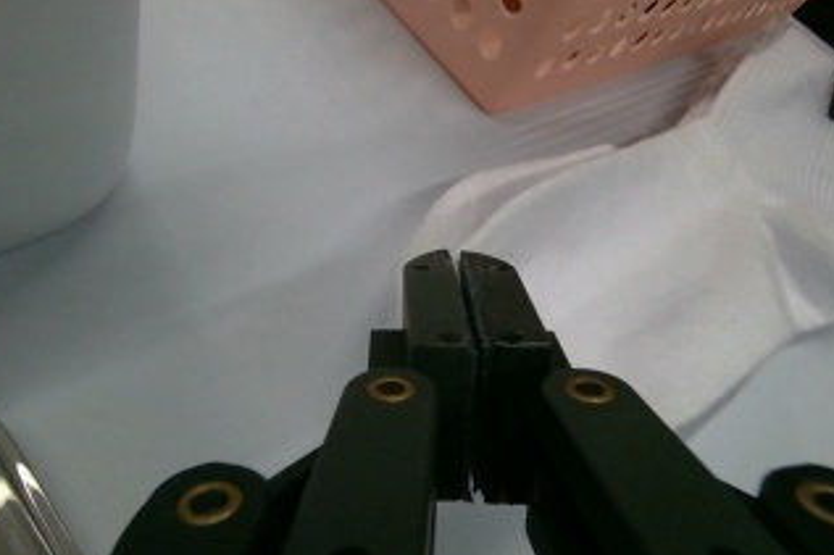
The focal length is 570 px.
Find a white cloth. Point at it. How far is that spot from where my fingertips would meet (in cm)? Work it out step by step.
Where the fingertips would meet: at (445, 330), depth ≈ 11.4 cm
White cloth: at (690, 256), depth ≈ 17.4 cm
Ahead = object depth − fingertip depth = 17.4 − 11.4 = 6.0 cm
Right of the fingertips ≈ 8.0 cm
Down from the fingertips ≈ -1.8 cm
Distance = √(ahead² + right² + down²) = √(6.0² + 8.0² + (-1.8)²) = 10.2 cm
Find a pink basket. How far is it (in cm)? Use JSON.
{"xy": [530, 35], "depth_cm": 17.2}
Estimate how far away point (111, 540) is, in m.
0.101
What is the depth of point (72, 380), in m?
0.112
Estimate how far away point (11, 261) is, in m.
0.120
